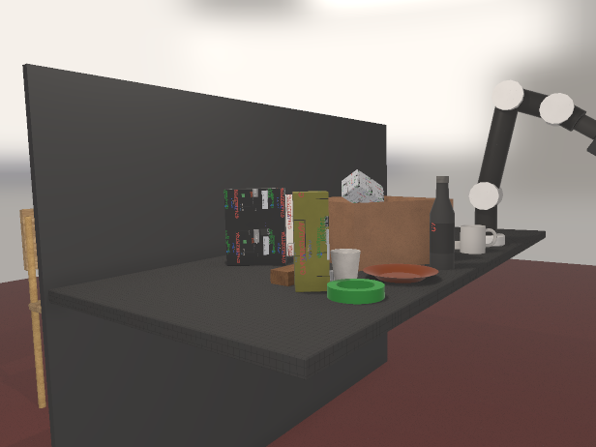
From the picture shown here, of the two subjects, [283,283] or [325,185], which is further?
[325,185]

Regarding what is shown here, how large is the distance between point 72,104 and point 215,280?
0.517 metres

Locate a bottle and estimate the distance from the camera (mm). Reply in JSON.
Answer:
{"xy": [442, 228], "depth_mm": 1156}

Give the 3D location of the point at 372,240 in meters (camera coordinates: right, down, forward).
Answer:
(0.189, 0.043, 1.179)

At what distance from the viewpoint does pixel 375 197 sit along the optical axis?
4.827 feet

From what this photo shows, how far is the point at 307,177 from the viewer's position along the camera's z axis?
1797 mm

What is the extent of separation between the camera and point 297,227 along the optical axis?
95.1cm

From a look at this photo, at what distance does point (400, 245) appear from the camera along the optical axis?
3.971 feet

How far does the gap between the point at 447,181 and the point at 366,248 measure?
25.8 cm

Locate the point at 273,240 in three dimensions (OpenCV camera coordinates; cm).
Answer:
(-6.6, 4.6, 126.3)

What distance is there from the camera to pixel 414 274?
1100 millimetres

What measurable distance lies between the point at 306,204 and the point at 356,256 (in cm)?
15.9

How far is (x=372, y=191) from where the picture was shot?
1.471 meters

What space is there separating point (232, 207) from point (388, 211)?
411 millimetres

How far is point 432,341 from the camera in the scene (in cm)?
271.1

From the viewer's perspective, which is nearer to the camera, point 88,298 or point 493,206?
point 88,298

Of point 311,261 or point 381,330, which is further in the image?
point 311,261

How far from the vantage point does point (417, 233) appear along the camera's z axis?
1.228 metres

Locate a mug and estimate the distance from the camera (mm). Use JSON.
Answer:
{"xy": [475, 239], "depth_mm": 1389}

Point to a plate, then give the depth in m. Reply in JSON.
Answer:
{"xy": [401, 272], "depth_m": 1.125}
